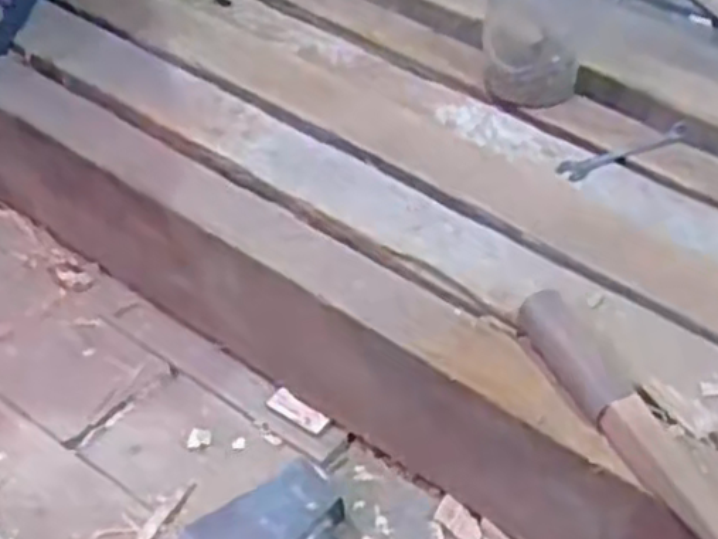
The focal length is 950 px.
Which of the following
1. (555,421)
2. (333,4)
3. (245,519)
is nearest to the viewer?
(555,421)

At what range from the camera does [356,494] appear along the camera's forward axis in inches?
29.43

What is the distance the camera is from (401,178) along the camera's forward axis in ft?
2.704

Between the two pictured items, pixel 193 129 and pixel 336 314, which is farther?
pixel 193 129

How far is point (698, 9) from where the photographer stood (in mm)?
1375

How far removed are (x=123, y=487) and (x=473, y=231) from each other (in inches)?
13.25

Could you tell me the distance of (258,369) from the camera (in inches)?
32.36

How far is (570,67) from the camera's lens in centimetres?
90.9

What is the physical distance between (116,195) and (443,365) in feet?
1.097

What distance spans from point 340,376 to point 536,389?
174 millimetres

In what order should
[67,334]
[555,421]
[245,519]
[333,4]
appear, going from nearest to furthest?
[555,421]
[245,519]
[67,334]
[333,4]

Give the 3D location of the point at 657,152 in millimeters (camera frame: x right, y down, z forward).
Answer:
(277, -109, 854)

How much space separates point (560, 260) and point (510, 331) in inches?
3.89

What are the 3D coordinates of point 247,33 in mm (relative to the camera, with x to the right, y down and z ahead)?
(-117, -250, 1029)

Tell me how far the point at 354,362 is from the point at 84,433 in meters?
0.224

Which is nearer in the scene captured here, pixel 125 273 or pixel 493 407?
pixel 493 407

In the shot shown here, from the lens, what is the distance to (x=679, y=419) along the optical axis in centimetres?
63.2

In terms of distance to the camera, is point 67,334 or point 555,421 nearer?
point 555,421

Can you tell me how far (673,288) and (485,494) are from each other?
226mm

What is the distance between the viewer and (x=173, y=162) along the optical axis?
2.740 ft

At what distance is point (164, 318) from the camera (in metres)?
0.871

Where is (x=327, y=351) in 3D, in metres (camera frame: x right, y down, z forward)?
(-0.024, 0.065, 0.759)

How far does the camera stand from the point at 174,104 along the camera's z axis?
91.1 cm
